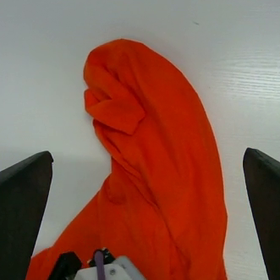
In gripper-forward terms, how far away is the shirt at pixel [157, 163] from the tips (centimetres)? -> about 17 centimetres
